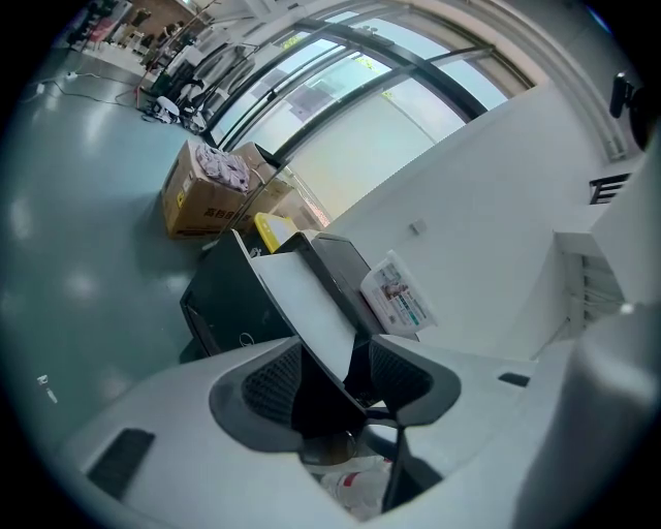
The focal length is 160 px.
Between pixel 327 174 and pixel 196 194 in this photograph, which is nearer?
pixel 196 194

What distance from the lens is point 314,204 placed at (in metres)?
1.38

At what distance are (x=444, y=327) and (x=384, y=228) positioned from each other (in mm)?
844

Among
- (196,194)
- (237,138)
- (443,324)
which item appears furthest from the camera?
(237,138)

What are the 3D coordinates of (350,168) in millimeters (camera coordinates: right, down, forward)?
(164, -822, 1251)

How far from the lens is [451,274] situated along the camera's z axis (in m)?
0.90

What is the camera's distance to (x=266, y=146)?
1.40 metres

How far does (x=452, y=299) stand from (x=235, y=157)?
1.84m

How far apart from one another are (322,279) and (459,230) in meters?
1.09

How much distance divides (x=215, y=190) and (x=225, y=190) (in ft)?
0.20

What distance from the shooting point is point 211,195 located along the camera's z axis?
2.331 ft

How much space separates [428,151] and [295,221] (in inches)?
51.29

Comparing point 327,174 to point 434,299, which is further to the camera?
point 327,174

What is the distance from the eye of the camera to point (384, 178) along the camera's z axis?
1191 millimetres

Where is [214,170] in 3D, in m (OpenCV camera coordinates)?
(-0.636, -0.493, 0.655)

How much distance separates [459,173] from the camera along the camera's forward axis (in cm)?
78.7

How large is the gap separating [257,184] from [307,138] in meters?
0.84

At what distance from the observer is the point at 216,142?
1.51m

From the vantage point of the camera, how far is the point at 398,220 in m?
0.93

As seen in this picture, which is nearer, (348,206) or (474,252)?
(474,252)

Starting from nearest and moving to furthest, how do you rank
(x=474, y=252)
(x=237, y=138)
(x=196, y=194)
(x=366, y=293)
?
1. (x=366, y=293)
2. (x=196, y=194)
3. (x=474, y=252)
4. (x=237, y=138)

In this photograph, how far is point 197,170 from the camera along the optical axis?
599 millimetres

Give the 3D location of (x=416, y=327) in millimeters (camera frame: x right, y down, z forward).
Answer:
(145, 111, 236)
